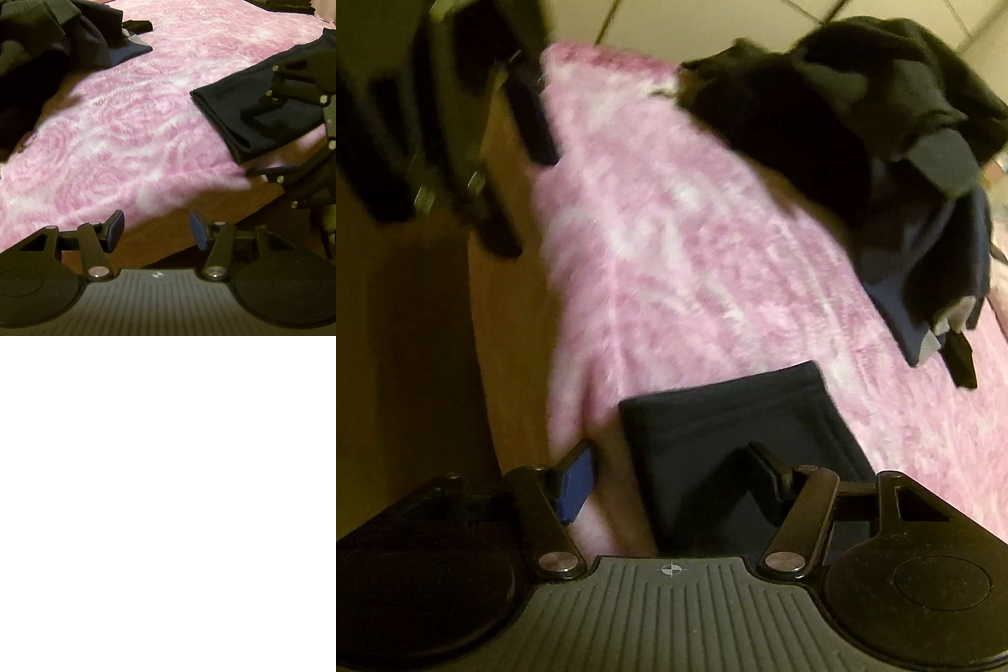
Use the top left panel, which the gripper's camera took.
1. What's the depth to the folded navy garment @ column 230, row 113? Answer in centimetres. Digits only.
25.5
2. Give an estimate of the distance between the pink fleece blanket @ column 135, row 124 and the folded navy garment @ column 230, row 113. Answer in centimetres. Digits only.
13.5
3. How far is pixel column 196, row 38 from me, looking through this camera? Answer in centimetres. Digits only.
41.3
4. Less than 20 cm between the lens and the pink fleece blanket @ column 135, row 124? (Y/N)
N
